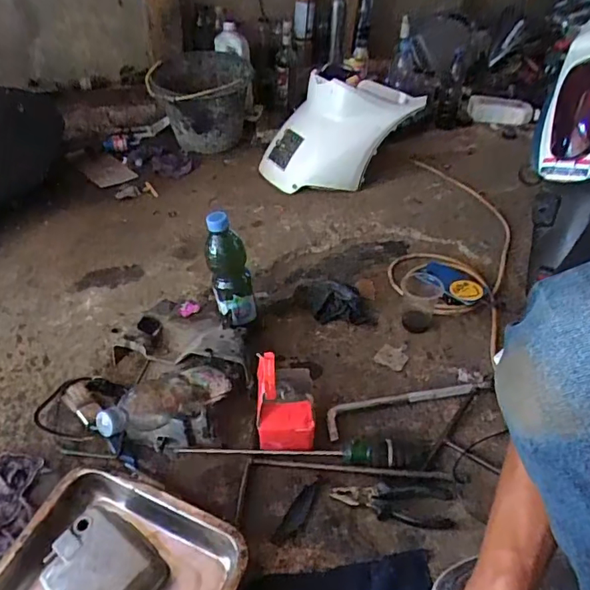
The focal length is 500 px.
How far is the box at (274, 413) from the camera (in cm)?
69.4
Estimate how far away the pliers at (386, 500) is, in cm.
64.9
